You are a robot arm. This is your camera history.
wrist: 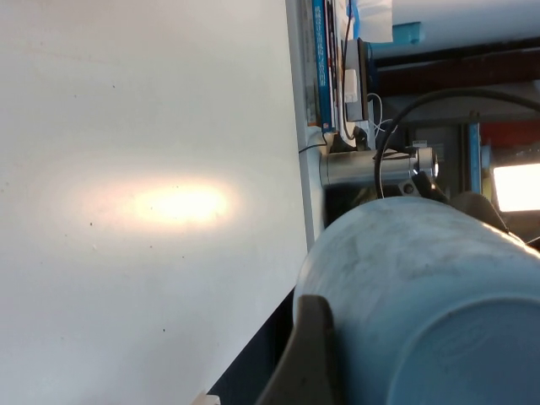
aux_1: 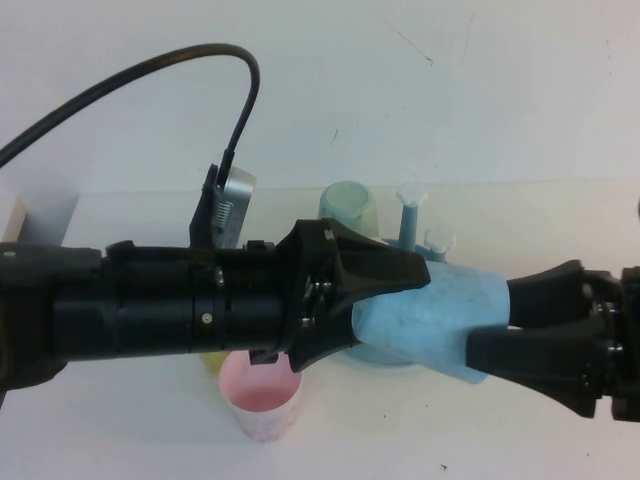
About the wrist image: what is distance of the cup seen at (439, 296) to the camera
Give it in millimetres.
105 millimeters

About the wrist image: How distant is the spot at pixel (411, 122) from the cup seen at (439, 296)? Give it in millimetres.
2110 millimeters

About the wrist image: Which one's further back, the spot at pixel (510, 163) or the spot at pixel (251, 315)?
The spot at pixel (510, 163)

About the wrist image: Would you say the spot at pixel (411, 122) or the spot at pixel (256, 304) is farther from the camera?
The spot at pixel (411, 122)

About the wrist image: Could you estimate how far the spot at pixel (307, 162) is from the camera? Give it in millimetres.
942 millimeters

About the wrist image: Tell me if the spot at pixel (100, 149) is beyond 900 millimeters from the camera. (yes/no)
No

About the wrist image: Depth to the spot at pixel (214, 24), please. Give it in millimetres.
624 millimeters

